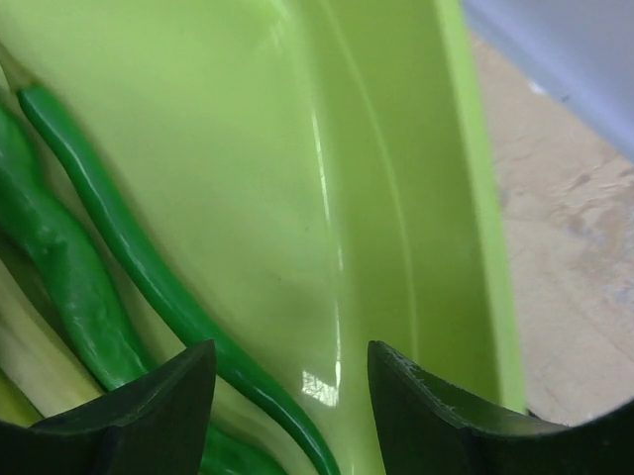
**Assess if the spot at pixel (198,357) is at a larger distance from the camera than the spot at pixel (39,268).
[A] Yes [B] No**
[B] No

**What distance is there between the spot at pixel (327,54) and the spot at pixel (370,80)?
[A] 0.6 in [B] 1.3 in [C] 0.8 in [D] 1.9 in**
[B] 1.3 in

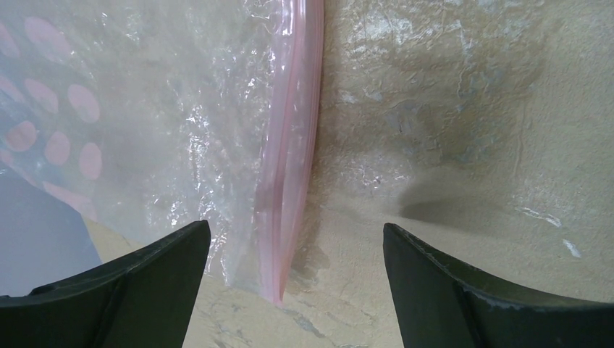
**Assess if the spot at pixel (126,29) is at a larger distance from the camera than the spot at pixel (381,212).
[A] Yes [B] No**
[A] Yes

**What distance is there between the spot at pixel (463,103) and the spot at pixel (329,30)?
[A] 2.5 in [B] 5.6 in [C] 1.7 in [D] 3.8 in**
[A] 2.5 in

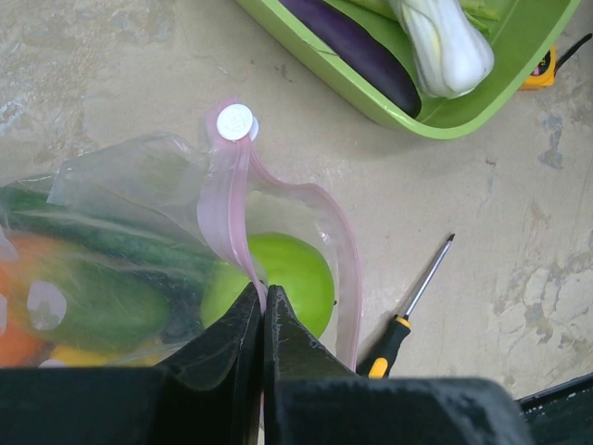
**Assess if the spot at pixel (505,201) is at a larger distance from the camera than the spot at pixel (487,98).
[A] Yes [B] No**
[A] Yes

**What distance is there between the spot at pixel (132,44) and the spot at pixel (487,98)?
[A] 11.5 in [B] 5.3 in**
[A] 11.5 in

